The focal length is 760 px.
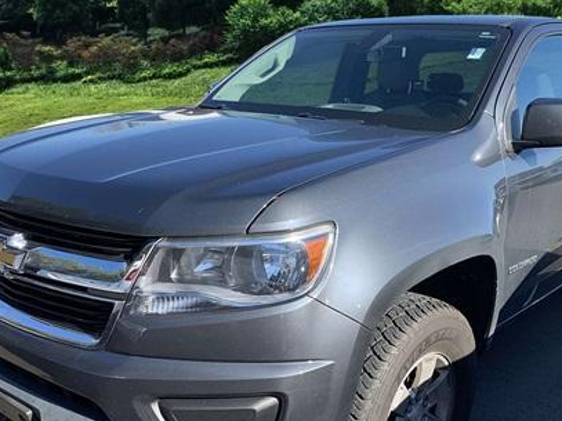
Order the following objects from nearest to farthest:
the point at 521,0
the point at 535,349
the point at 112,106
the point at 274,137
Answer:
the point at 274,137 < the point at 535,349 < the point at 112,106 < the point at 521,0

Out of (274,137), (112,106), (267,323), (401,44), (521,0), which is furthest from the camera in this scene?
(521,0)

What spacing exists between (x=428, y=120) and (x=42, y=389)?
1840 mm

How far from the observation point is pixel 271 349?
2139mm

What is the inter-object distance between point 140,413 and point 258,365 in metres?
0.37

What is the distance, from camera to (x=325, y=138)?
9.60 feet

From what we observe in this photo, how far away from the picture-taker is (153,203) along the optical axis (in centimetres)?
224

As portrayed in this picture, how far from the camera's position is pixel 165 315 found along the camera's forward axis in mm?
2161

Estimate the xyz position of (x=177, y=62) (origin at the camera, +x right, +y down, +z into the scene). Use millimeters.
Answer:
(-4327, -6184, 32369)

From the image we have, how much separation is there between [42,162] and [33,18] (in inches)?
1613

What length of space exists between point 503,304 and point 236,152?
1.33 metres

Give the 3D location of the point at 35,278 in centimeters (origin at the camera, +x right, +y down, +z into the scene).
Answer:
(-77, 21, 241)

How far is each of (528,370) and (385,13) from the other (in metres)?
29.4

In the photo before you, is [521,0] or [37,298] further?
[521,0]

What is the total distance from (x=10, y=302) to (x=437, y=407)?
158 centimetres

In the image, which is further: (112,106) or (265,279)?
(112,106)

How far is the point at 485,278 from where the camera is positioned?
3.02 meters

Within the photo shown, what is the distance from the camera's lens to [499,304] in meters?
3.10

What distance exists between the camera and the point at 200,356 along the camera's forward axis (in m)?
2.15

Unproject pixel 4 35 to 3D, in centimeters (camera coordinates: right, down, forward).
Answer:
(-1343, -853, 3793)

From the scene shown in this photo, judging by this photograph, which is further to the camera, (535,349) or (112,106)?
(112,106)

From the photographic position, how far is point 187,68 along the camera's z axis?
3082cm

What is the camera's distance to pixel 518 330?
15.8 ft
